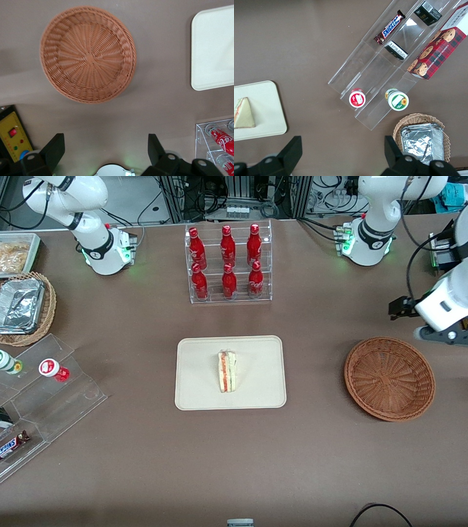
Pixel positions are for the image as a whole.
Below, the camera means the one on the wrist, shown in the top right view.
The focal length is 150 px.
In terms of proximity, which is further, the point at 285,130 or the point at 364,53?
the point at 285,130

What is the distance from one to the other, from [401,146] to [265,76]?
0.664 meters

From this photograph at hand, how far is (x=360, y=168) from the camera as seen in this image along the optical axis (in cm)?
69.8

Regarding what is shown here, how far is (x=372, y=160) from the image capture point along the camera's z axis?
687 mm

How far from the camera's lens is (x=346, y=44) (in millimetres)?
599

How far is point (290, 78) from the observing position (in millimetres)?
634

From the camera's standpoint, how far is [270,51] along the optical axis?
0.616 metres

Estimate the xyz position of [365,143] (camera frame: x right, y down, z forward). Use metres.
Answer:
(0.058, 0.260, 0.674)

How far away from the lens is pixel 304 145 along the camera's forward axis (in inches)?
27.08

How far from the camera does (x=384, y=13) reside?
0.567 m

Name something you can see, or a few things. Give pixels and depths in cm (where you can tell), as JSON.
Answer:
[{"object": "sandwich", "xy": [243, 113]}, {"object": "tray", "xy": [268, 109], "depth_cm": 66.8}]

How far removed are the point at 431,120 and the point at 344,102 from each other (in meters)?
0.379

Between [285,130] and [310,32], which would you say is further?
[285,130]

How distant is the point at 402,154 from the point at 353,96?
1.088ft

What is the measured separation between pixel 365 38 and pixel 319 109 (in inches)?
14.45

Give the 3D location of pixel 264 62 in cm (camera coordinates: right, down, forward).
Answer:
(-38.0, -10.4, 62.5)

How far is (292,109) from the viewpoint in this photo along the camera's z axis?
663 mm

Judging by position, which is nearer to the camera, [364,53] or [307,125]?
[364,53]
